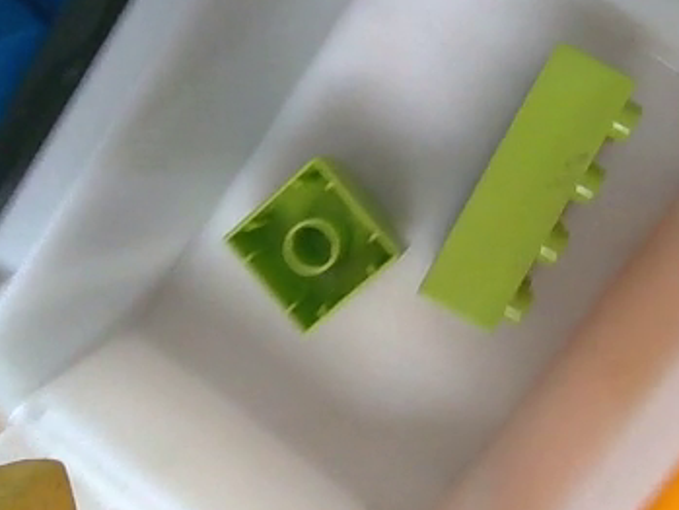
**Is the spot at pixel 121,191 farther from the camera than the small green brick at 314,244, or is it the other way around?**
the small green brick at 314,244

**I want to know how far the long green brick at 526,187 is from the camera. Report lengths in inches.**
about 6.5 inches

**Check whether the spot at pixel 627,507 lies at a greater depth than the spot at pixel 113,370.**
no

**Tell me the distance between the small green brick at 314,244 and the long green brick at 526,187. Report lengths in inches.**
about 2.1 inches

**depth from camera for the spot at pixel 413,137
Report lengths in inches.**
about 7.9 inches

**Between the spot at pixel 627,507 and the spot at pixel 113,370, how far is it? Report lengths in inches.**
about 5.2 inches

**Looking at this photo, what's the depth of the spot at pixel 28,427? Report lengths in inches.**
about 7.4 inches

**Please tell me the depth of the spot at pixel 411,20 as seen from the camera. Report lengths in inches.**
about 7.7 inches

